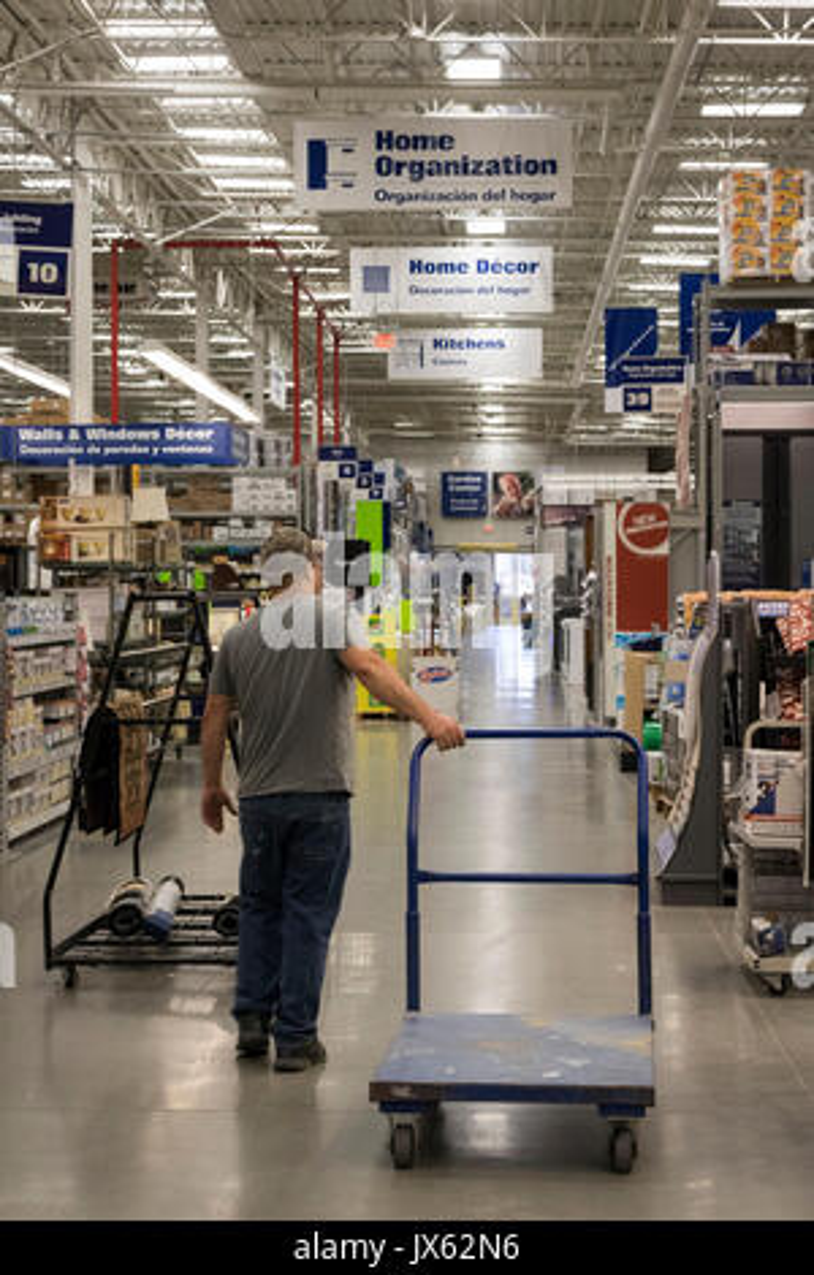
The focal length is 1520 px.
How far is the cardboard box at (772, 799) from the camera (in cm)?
554.7
